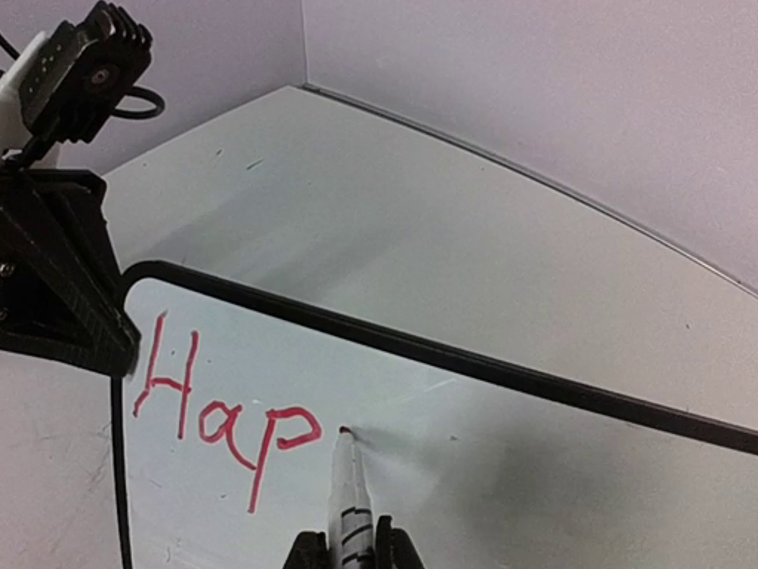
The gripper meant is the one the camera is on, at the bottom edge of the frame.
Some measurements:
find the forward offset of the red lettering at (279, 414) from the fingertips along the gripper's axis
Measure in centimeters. 6.0 centimeters.
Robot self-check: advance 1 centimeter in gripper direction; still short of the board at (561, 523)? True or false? True.
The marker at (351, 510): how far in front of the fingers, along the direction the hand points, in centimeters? 1.0 centimeters.
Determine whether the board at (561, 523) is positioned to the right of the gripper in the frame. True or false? True.
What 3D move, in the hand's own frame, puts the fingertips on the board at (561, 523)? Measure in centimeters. Right by 5.8 centimeters; down by 2.5 centimeters; forward by 2.2 centimeters.
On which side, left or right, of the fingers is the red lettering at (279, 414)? Left.
